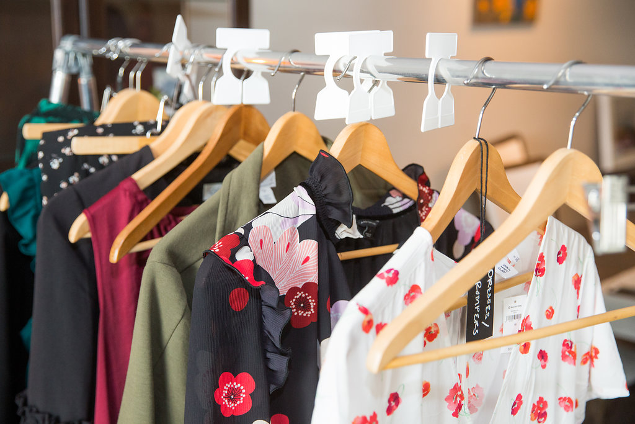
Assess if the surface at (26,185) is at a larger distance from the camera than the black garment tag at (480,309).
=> yes
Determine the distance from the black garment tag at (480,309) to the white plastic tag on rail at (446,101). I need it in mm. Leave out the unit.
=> 242
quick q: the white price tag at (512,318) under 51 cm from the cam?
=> no
